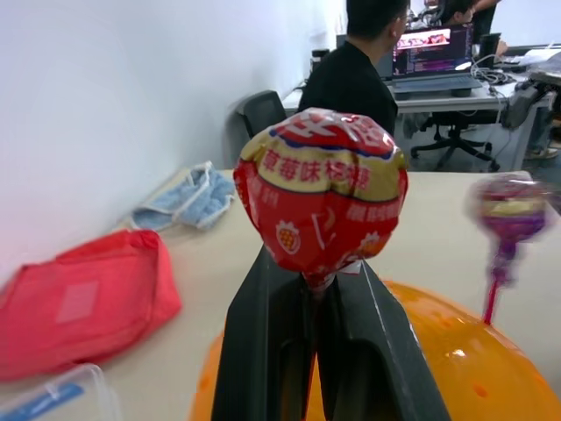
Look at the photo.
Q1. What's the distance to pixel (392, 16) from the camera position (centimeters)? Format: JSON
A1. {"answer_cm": 92}

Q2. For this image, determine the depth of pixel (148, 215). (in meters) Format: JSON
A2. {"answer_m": 0.75}

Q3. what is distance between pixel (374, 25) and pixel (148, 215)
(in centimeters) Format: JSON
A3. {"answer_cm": 77}

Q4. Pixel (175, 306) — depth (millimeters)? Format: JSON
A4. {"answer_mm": 476}

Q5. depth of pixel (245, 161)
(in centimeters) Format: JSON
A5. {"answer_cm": 7}

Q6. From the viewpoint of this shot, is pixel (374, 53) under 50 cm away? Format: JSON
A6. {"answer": false}

